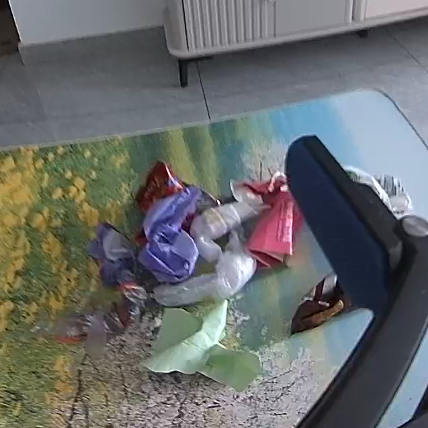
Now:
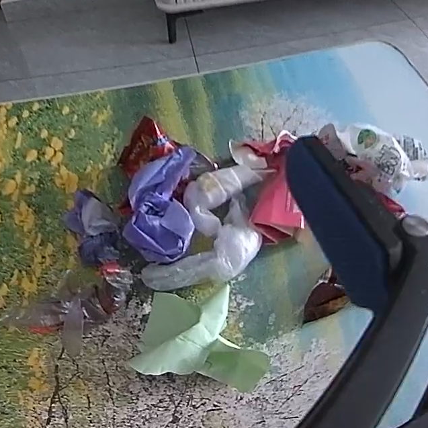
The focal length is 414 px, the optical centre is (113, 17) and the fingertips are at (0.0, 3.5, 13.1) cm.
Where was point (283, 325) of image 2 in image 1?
[274, 336]
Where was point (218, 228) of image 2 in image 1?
[219, 254]
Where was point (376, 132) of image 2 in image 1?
[358, 173]
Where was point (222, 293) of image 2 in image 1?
[221, 307]
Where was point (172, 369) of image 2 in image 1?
[178, 368]
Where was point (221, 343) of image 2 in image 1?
[219, 348]
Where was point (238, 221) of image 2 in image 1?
[236, 248]
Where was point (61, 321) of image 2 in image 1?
[84, 332]
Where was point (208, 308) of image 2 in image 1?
[209, 318]
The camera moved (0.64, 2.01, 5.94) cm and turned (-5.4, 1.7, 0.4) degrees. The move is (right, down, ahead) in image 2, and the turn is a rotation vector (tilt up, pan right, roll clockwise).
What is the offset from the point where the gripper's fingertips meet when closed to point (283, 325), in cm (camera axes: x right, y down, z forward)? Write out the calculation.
In image 1: (274, 336)
Lens distortion: too large to triangulate
Depth by eye ≈ 21.1 cm
Right of the camera ≈ 11.9 cm
Down from the camera ≈ 21.6 cm
From the fingertips = (right, down, depth) - fingertips = (11.9, 21.6, 21.1) - (0.0, 3.5, 13.1) = (11.9, 18.1, 8.0) cm
Would closing now pinch that exact spot? no
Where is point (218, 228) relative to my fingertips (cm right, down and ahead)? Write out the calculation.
In image 1: (219, 254)
Lens distortion: too large to triangulate
Depth by eye ≈ 27.3 cm
Right of the camera ≈ 7.9 cm
Down from the camera ≈ 15.8 cm
From the fingertips = (right, down, depth) - fingertips = (7.9, 15.8, 27.3) - (0.0, 3.5, 13.1) = (7.9, 12.3, 14.2) cm
Would closing now pinch that exact spot? no
